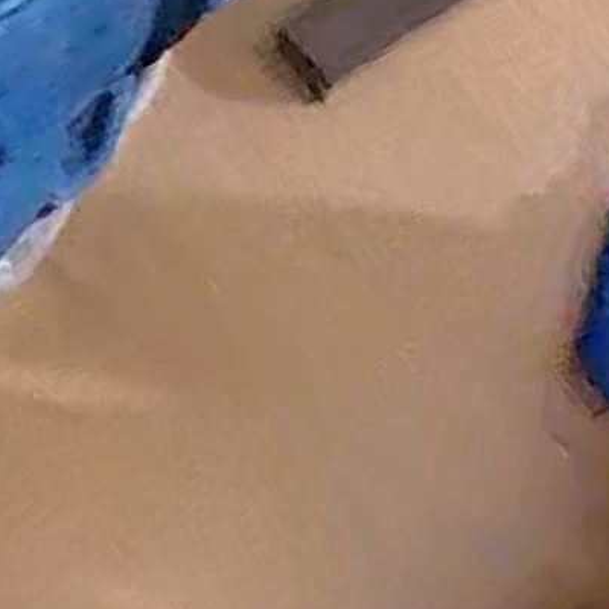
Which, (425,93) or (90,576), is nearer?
(90,576)

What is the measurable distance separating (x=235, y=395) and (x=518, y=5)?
0.973 ft

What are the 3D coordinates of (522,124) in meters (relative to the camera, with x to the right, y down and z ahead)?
(0.133, -0.111, 0.702)

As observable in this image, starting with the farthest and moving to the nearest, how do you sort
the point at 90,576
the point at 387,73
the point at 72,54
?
1. the point at 387,73
2. the point at 90,576
3. the point at 72,54

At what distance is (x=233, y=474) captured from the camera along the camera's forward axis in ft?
2.189

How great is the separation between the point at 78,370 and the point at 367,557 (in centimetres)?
19.9

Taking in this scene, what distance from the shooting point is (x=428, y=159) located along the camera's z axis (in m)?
0.697

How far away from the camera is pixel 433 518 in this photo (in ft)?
2.175

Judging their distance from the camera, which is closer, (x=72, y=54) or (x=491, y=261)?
(x=72, y=54)

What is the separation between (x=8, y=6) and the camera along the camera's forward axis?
1.041 feet

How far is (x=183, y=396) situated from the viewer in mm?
675

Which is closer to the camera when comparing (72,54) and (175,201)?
(72,54)

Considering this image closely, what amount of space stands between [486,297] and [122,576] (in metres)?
0.266

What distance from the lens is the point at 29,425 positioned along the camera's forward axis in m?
0.652

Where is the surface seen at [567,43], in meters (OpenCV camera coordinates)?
(0.161, -0.161, 0.705)

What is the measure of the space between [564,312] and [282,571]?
0.223 m

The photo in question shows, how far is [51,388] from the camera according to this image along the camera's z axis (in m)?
0.662

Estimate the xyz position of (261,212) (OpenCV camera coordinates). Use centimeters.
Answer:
(-2.7, -5.7, 69.7)

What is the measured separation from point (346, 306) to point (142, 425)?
5.58 inches

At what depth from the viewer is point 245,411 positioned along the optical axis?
678 millimetres

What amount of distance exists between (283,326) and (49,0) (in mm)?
376

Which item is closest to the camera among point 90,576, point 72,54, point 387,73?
point 72,54

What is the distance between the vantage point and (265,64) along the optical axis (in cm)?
69.6
